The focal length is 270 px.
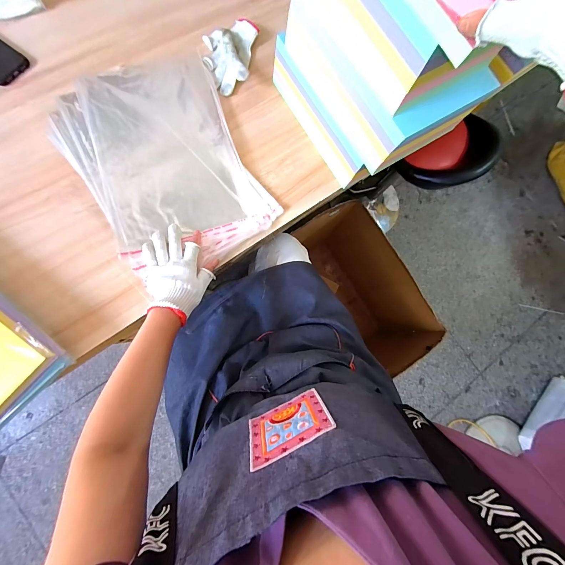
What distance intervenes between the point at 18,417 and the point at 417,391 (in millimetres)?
1760

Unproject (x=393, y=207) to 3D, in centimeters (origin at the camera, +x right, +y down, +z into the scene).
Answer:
(67.5, -45.6, 166.2)

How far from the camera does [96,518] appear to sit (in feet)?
0.81

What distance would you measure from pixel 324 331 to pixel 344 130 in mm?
378

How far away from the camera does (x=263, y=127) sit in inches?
23.02

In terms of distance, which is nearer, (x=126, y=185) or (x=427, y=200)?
(x=126, y=185)

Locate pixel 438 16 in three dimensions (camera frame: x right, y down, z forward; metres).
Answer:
(0.162, -0.276, 0.284)

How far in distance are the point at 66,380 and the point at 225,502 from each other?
1338mm

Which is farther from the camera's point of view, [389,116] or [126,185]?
[126,185]

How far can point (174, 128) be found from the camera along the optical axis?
54.2cm

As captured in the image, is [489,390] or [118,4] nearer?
[118,4]

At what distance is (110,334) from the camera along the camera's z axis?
487 millimetres

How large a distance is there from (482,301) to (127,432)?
1716 mm

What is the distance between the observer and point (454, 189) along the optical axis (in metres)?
1.52

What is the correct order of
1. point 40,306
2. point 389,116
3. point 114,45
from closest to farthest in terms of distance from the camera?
point 389,116 < point 40,306 < point 114,45

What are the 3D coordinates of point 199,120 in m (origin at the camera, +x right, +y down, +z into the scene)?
(-0.165, -0.322, 0.544)

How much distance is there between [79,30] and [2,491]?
158.7 cm

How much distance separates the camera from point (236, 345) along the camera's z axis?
1.813 feet

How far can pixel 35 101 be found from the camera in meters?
0.51

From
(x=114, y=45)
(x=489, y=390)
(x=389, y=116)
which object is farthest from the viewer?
(x=489, y=390)

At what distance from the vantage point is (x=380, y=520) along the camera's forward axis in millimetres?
160

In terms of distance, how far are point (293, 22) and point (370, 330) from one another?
1.24 meters

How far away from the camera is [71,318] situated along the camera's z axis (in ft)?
1.55
